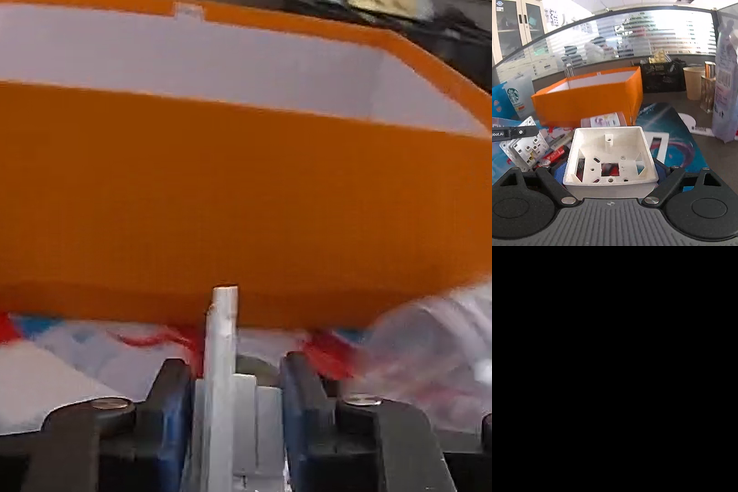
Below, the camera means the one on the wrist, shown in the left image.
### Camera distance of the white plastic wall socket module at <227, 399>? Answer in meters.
About 0.12 metres.

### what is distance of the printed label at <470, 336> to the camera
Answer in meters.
It's roughly 0.23 metres from the lens.

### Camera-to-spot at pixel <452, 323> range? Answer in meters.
0.24 metres.

